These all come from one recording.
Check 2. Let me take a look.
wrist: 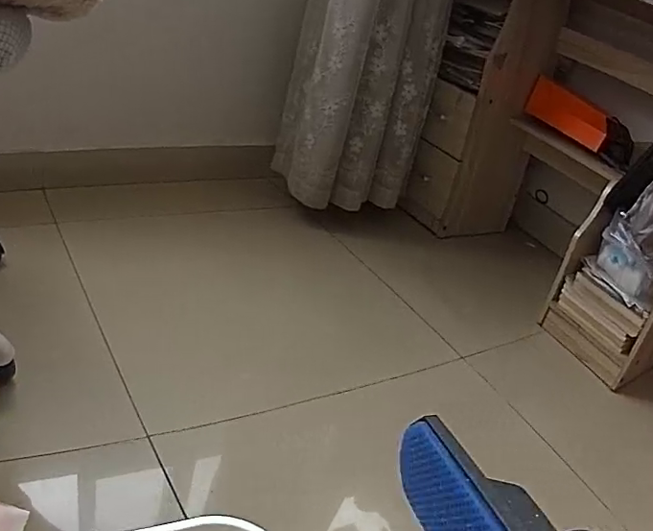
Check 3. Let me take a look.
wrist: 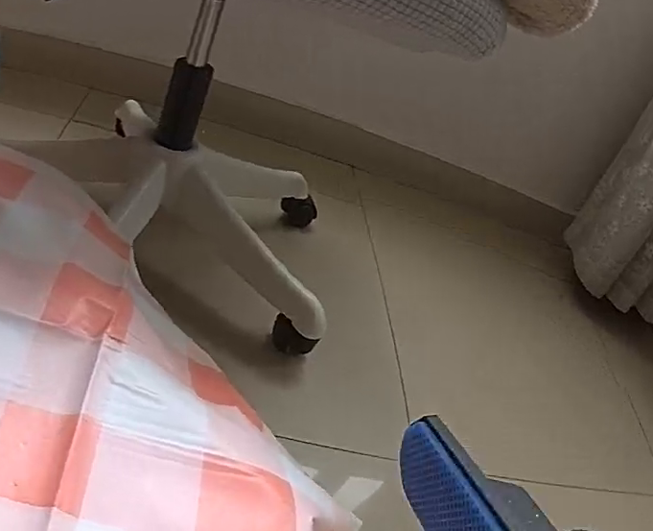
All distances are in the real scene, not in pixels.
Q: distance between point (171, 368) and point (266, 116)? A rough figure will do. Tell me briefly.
As the crow flies, point (171, 368) to point (266, 116) is 1.0 m.
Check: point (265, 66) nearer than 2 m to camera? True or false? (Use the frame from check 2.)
true
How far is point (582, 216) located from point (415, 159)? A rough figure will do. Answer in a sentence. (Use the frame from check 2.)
The segment joining point (582, 216) and point (415, 159) has a length of 0.5 m.
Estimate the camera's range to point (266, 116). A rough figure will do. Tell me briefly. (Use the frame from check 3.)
From the lens, point (266, 116) is about 1.2 m away.
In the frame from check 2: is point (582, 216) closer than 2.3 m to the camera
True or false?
true
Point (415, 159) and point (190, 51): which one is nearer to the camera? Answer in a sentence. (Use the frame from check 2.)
The nearer to the camera, of point (415, 159) and point (190, 51), is point (190, 51).
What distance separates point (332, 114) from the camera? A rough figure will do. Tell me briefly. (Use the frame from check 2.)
Point (332, 114) has a depth from the camera of 1.2 m.
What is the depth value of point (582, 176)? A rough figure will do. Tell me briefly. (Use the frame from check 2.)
From the lens, point (582, 176) is about 1.3 m away.
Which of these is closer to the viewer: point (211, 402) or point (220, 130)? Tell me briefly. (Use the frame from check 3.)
Depth-wise, of point (211, 402) and point (220, 130), the nearer is point (211, 402).
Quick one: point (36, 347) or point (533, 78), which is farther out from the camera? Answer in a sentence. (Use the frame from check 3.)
From the camera's viewpoint, the farther of point (533, 78) and point (36, 347) is point (533, 78).
